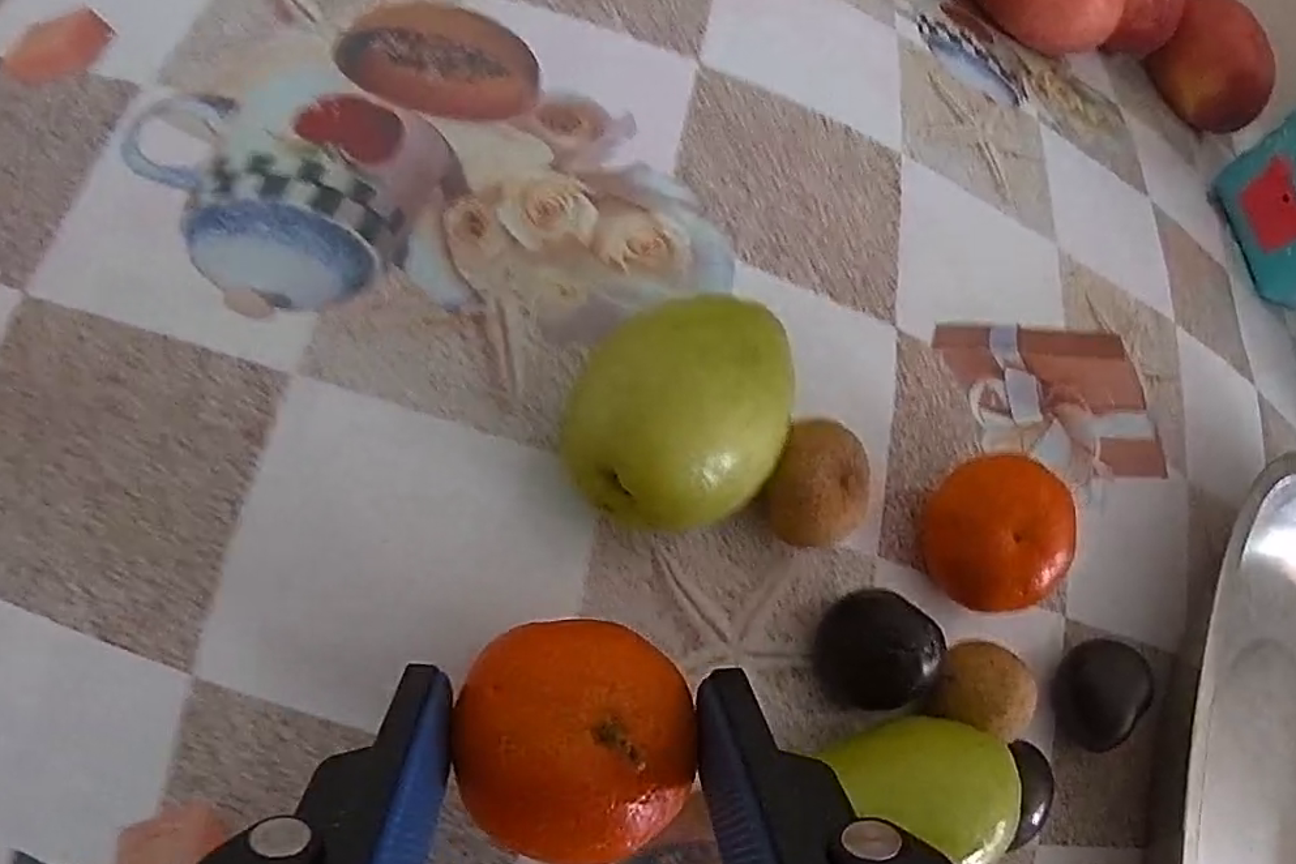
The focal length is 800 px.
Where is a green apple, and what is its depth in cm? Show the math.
Pixel: (678, 413)
Edge pixels: (677, 300), (677, 530)
Size in pixels = 530 − 300 = 230 px
Physical size ≈ 4.1 cm
Distance from the camera = focal length × physical size / size in pixels = 800 × 4.1 / 230 = 14.3 cm
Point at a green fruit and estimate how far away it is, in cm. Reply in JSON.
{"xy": [939, 778], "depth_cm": 12.5}
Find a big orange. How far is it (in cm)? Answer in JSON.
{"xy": [576, 719], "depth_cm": 11.2}
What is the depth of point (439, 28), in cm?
18.4
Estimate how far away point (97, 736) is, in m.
0.12
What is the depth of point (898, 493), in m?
0.18
